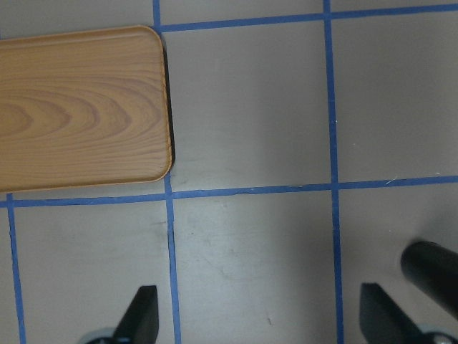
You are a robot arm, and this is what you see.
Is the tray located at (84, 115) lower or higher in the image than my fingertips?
In the image, the tray located at (84, 115) appears higher than the fingertips.

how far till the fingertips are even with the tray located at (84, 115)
Only counting the approach direction, the tray located at (84, 115) is forward of the fingertip plane by 33.5 centimeters.

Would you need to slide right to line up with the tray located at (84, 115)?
No

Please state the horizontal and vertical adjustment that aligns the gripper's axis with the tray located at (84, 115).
To line the gripper up with the tray located at (84, 115) in its own frame, it should move 22.6 centimeters left and 10.7 centimeters up.

